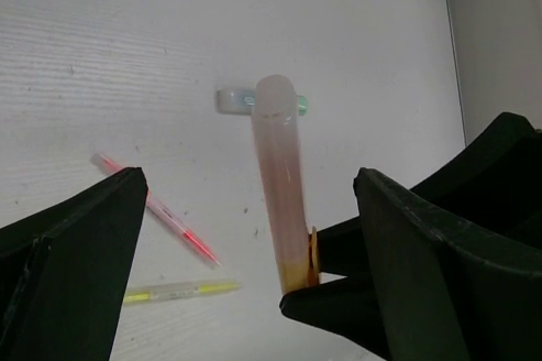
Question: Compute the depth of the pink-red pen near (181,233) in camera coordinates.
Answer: That's 0.377 meters.

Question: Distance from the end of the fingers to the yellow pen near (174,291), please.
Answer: 0.263 meters.

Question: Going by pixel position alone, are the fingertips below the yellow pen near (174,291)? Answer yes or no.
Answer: No.

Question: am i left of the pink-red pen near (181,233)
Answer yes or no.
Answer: no

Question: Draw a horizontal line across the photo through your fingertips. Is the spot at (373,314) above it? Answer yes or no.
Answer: No.

